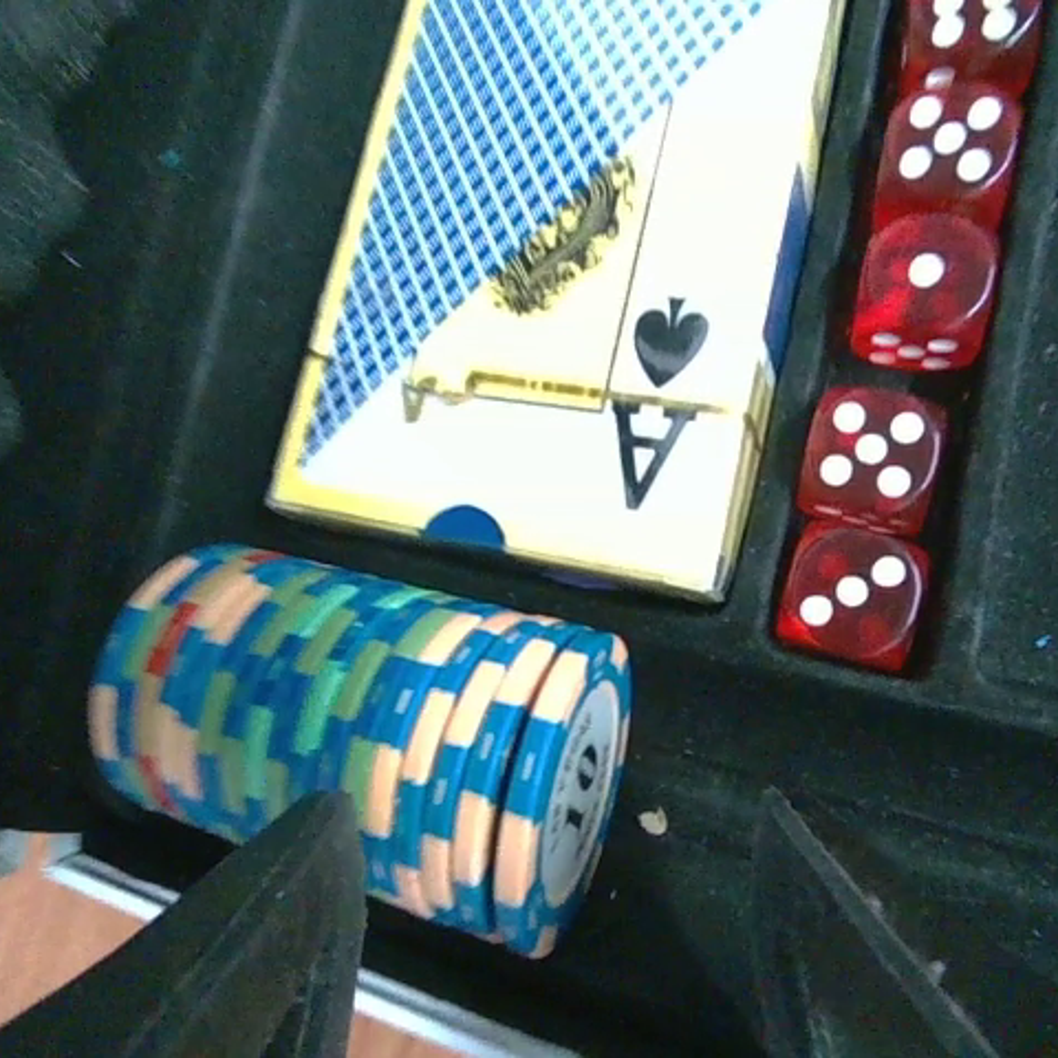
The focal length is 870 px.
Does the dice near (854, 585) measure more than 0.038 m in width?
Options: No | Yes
No
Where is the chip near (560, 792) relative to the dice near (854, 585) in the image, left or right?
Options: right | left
left
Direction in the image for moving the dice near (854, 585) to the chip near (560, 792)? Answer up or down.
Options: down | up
down
